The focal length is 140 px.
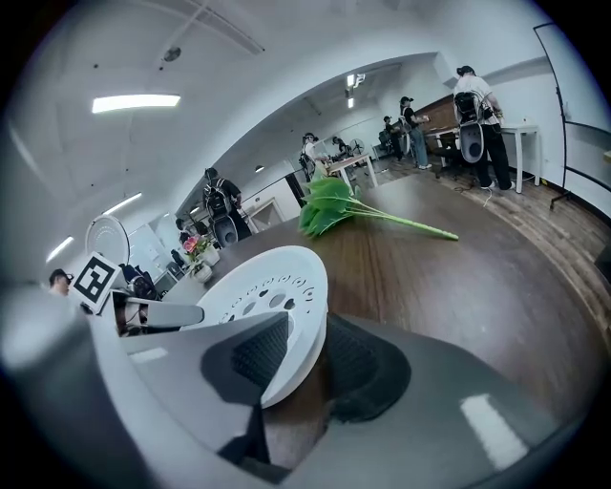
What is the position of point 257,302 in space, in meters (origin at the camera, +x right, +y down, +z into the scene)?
(-0.063, 0.075, 0.166)

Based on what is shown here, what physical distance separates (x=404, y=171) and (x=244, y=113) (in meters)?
3.609

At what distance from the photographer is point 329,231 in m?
0.283

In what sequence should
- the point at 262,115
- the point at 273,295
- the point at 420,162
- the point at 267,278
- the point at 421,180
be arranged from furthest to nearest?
the point at 420,162, the point at 262,115, the point at 421,180, the point at 267,278, the point at 273,295

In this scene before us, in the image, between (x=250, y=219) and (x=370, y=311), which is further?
(x=250, y=219)

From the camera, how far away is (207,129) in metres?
2.239

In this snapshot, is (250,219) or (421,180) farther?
(250,219)

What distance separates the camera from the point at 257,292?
176mm

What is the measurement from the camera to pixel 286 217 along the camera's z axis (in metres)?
2.991

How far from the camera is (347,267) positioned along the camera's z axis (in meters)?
0.176

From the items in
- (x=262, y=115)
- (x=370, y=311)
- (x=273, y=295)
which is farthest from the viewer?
(x=262, y=115)

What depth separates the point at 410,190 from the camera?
0.261 meters

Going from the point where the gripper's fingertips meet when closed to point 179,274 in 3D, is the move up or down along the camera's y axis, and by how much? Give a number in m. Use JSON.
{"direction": "down", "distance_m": 0.929}

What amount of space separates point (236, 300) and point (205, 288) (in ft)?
0.864

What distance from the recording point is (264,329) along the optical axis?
7.5cm

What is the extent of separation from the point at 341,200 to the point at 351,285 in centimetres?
15.4

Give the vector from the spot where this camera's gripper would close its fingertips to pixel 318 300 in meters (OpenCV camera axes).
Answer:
(0.014, -0.010, -0.005)

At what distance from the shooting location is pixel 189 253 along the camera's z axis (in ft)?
1.503

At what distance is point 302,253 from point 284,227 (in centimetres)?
32.8

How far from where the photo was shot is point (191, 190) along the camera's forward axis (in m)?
3.283

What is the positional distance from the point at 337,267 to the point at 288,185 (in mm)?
2670

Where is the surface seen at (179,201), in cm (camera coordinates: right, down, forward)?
(-409.6, -128.0, 361.9)

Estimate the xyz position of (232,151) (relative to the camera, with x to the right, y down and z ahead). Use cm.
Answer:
(-167.8, -200.9, 266.9)

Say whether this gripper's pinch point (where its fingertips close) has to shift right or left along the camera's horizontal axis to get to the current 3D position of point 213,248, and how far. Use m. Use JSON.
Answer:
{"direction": "left", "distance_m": 0.384}

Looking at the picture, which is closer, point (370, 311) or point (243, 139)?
point (370, 311)

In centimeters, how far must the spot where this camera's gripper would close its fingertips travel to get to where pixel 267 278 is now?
9.1

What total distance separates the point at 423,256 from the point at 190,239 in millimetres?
676
